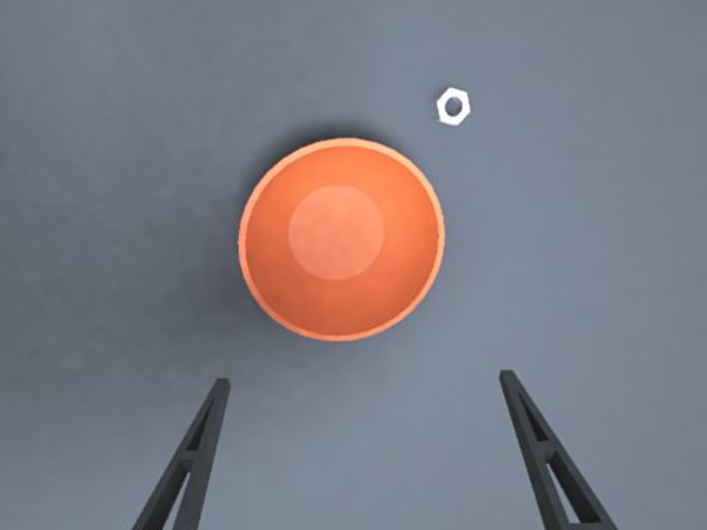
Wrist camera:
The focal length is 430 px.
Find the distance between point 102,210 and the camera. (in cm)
The depth is 21.1 centimetres.
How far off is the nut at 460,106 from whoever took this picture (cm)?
22.5 centimetres.
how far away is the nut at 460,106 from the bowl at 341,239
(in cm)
roughly 9.4 centimetres
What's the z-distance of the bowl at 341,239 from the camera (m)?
Estimated at 0.236 metres.
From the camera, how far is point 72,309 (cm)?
The depth is 22.2 centimetres.
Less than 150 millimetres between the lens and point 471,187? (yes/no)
no
